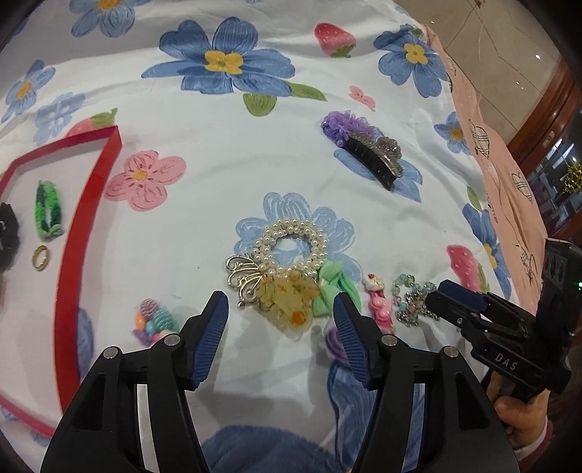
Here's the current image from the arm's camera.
depth reading for the surface at <282, 237> ... 186 mm
the surface at <181, 119> distance from viewpoint ... 224 mm
the surface at <243, 86> depth (from camera) ... 297 mm
